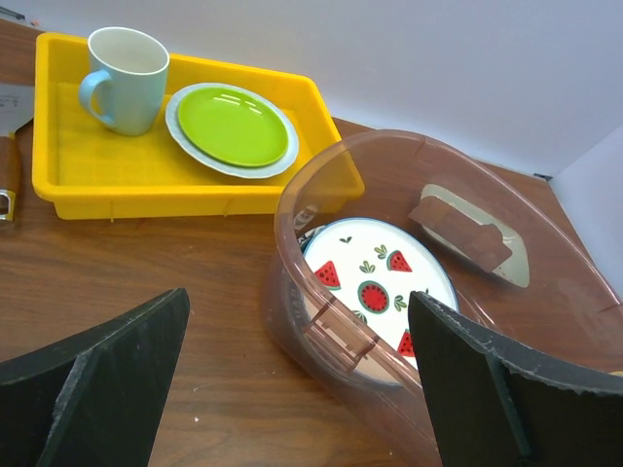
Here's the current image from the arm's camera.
[request] Looking at this photo, what's the depth of the bin at (389,146) in centimetres? Return JSON.
[reply] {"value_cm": 44.4}
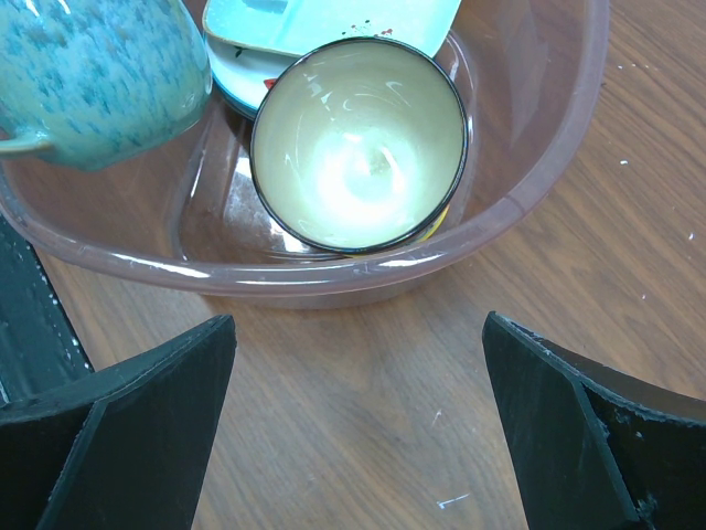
[request] Looking at this photo, what's the depth of the bench at (364,420) in centimetres? Return JSON.
[reply] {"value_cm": 32.9}
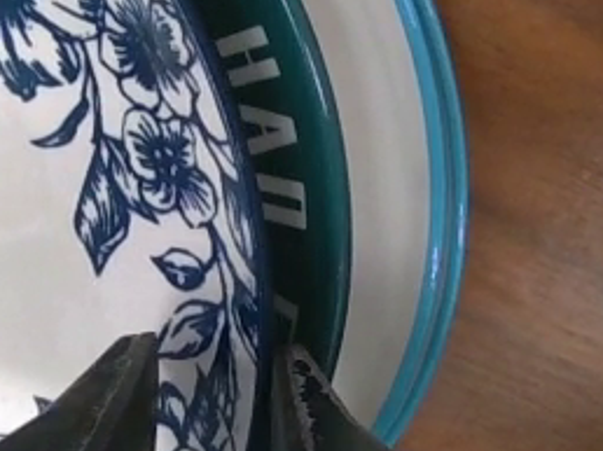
[request] Looking at this photo, what's the depth of the teal-rimmed plate at (375,118) in centimetres? Return JSON.
[reply] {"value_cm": 15.0}
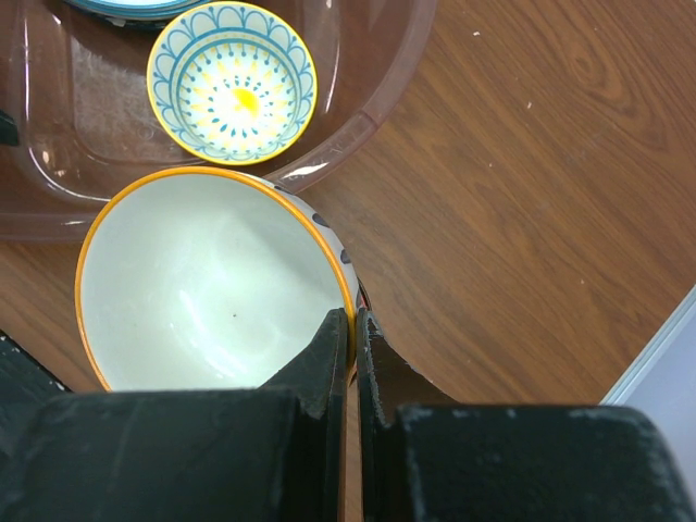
[request] Looking at this photo, what's the depth of the spot at (309,116) in centimetres? Return JSON.
[reply] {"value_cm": 31.7}
